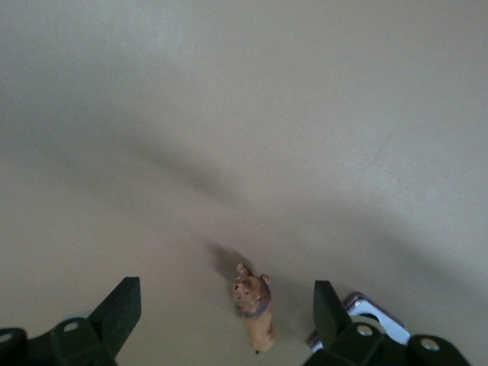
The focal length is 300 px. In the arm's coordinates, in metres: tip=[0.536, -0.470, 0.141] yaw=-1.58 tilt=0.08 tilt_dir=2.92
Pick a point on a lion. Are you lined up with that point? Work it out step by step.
Lion: pixel (254, 305)
Spot straight below the gripper: (238, 222)
Offset right in the picture ≈ 0.016 m
Offset up in the picture ≈ -0.062 m
Picture right, in the arm's axes = (cos(yaw), sin(yaw)) = (cos(-1.58), sin(-1.58)) = (-0.009, -1.000)
Picture up, in the arm's axes = (-sin(yaw), cos(yaw)) = (1.000, -0.009)
Move = offset right · picture right + offset up · picture up = 0.016 · (-0.009, -1.000) + (-0.062) · (1.000, -0.009) = (-0.062, -0.015) m
Goal = tip + move = (0.536, -0.470) + (-0.062, -0.015) = (0.474, -0.485) m
Distance to move = √((-0.062)² + (-0.015)²) = 0.064 m
Lined up (within 0.02 m)? 0.064 ≥ 0.02, so no
